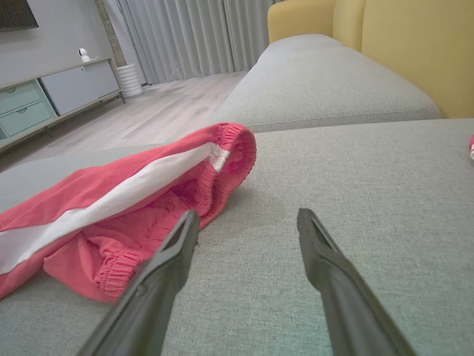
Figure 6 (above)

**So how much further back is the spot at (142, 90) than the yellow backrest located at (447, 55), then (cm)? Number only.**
278.0

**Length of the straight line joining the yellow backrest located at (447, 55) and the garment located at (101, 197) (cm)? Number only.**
71.6

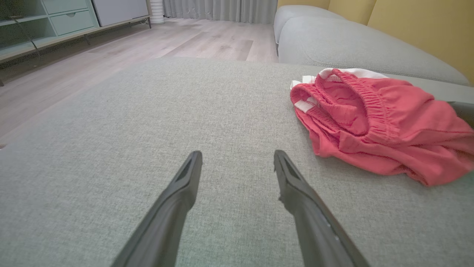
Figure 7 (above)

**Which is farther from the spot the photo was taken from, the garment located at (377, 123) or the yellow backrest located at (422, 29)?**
yellow backrest

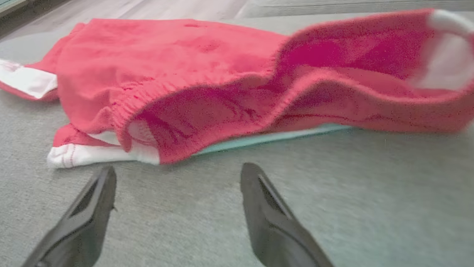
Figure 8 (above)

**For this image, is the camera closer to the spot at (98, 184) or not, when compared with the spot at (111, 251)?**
yep

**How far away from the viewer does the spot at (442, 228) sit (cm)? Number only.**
14.4

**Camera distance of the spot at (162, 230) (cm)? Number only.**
15.2

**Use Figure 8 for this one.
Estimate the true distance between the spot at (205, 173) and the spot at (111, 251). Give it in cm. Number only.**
6.6

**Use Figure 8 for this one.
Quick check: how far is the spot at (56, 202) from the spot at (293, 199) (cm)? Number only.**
13.8

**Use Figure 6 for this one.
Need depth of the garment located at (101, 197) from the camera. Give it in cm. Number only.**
20.8

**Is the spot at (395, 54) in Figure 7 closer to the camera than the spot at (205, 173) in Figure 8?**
nope

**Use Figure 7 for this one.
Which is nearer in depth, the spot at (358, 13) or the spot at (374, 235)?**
spot at (374, 235)

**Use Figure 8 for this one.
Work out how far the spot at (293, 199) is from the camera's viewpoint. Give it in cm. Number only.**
15.9

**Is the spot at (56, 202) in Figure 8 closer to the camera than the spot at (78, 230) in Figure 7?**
nope

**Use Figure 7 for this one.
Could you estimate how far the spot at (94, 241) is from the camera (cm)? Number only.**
12.2

